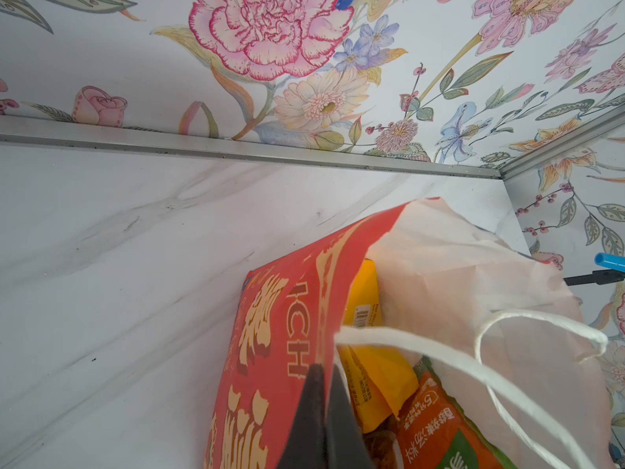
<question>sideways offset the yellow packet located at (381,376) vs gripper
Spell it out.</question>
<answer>right five centimetres</answer>
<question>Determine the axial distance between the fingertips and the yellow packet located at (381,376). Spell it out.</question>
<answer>eight centimetres</answer>
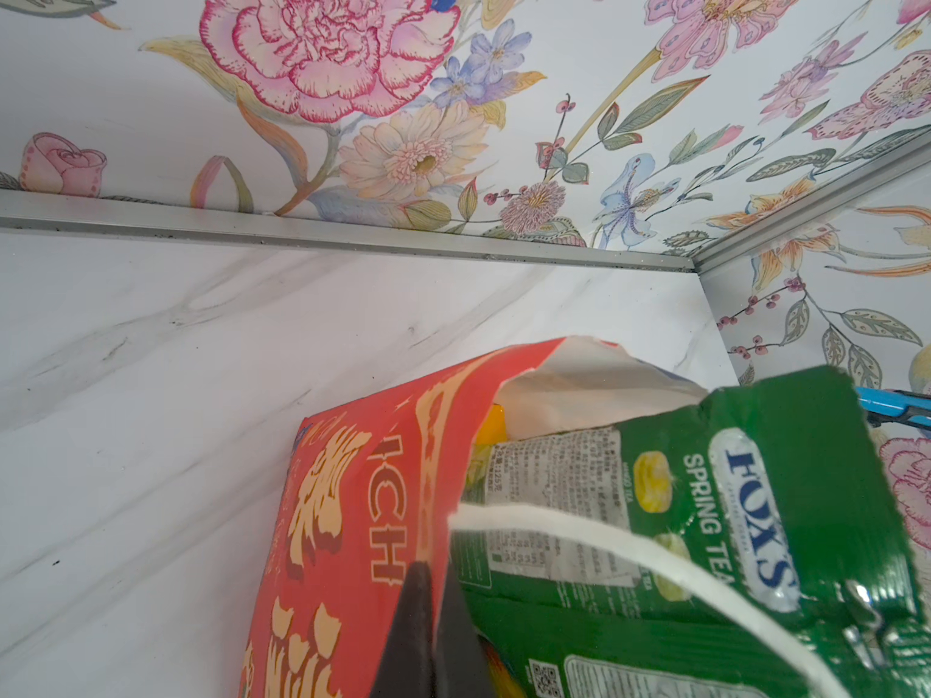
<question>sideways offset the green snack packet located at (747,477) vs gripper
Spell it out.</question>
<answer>right six centimetres</answer>
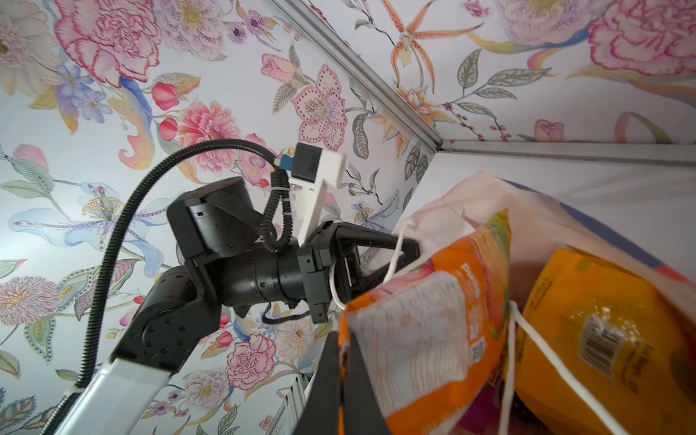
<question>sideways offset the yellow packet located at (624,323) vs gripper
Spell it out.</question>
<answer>right seventeen centimetres</answer>
